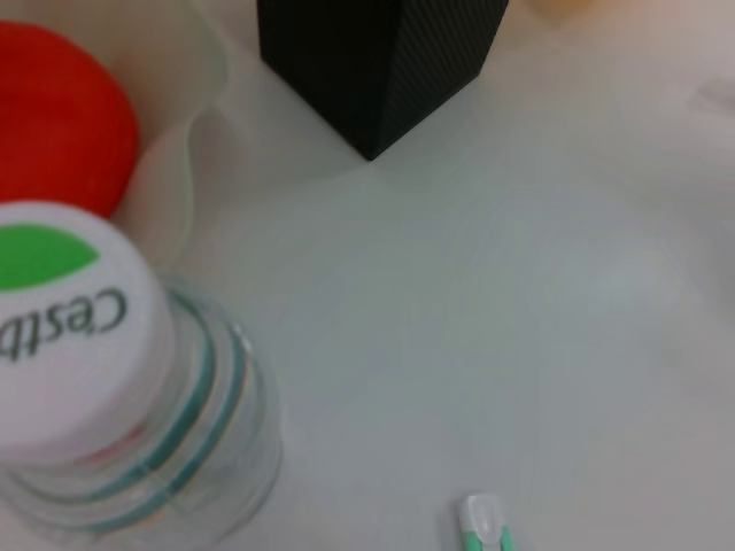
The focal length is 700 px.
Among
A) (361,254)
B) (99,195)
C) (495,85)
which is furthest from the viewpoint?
(495,85)

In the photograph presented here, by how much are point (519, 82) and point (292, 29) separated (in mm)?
110

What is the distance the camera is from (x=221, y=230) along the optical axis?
0.279 meters

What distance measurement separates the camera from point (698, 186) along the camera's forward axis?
30.8 cm

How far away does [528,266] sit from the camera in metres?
0.286

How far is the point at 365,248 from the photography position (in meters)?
0.282

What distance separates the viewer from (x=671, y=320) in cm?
28.4

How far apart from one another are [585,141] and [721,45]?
95mm

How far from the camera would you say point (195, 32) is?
10.11 inches

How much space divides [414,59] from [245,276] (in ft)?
0.337

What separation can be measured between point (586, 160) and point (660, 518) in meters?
0.149

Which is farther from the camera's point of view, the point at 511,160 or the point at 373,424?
the point at 511,160

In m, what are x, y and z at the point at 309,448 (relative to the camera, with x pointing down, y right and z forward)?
(0.061, -0.018, 0.252)

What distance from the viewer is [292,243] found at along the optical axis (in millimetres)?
280

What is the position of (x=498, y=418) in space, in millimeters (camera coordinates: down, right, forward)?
(52, 52, 263)

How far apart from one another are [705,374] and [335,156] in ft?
0.564

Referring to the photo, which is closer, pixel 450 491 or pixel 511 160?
pixel 450 491

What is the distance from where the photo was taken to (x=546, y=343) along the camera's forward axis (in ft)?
0.902

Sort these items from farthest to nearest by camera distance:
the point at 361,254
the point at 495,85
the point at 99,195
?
1. the point at 495,85
2. the point at 361,254
3. the point at 99,195

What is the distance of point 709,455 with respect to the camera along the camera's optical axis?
265 mm

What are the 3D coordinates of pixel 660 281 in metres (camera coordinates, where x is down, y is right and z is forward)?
(0.001, 0.123, 0.289)

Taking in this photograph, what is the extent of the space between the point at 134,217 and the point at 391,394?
0.115 metres
